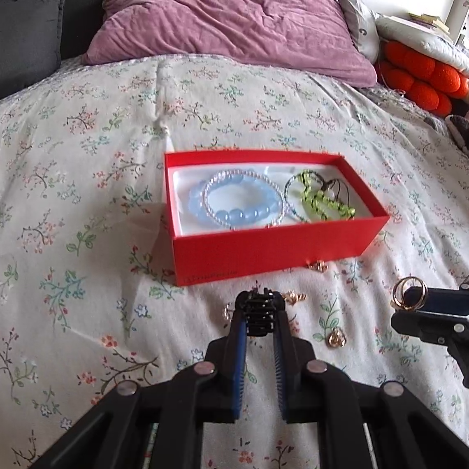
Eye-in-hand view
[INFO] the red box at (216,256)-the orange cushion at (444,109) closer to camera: The red box.
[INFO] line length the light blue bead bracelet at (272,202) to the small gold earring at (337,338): 120 mm.
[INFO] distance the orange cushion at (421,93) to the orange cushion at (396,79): 106 mm.
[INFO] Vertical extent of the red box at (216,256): 46 mm.
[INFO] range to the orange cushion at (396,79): 648 mm.
